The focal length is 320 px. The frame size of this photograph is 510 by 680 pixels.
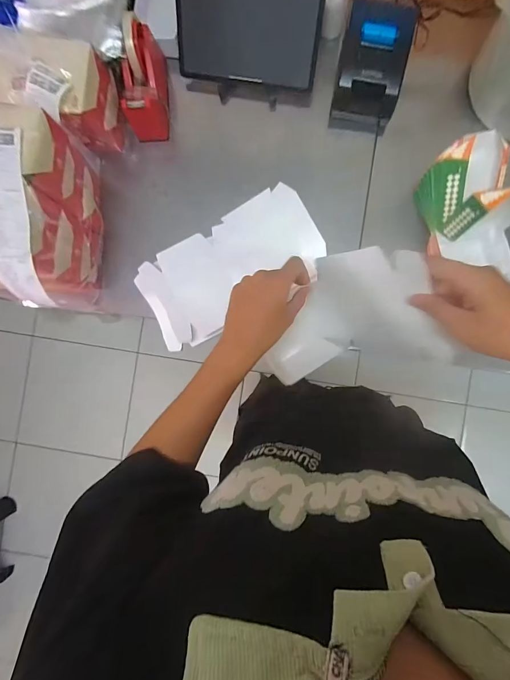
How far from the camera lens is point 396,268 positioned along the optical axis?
343 mm

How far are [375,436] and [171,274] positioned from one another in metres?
0.483

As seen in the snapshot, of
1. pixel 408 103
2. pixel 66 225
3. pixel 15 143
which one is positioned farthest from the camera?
pixel 408 103

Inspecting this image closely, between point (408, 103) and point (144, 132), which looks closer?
point (144, 132)

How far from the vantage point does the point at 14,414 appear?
156.8cm

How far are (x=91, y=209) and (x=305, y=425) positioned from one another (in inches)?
22.27

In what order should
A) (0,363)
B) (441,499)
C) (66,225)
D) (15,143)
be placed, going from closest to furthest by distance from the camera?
1. (441,499)
2. (15,143)
3. (66,225)
4. (0,363)

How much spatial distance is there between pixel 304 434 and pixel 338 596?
48.4cm

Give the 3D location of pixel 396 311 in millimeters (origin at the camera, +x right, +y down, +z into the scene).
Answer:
(169, -33, 378)

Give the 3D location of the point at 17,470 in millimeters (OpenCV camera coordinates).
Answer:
(-1143, 643, 1613)

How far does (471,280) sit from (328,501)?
9.89 inches

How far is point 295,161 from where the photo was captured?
2.312ft

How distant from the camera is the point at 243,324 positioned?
0.396 meters

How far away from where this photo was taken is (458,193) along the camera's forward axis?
0.508 metres

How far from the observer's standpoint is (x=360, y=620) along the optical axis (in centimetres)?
15.1

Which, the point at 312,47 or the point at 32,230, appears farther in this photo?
the point at 312,47

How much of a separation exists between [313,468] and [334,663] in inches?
7.38

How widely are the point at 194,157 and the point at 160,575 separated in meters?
0.740

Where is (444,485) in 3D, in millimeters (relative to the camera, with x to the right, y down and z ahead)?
(192, 147, 312)

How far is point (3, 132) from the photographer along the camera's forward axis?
1.512 ft

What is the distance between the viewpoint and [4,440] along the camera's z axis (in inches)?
61.45

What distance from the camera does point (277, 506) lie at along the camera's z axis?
0.862 ft

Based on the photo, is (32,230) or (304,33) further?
(304,33)
